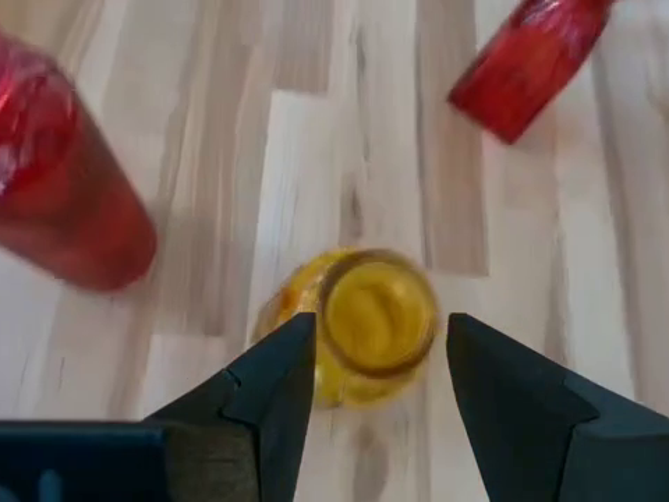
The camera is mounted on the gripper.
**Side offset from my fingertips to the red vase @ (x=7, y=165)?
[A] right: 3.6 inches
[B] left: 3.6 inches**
B

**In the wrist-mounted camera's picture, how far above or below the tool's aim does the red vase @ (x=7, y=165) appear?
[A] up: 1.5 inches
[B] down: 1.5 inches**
A

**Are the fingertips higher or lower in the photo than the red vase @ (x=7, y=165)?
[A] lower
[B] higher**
A

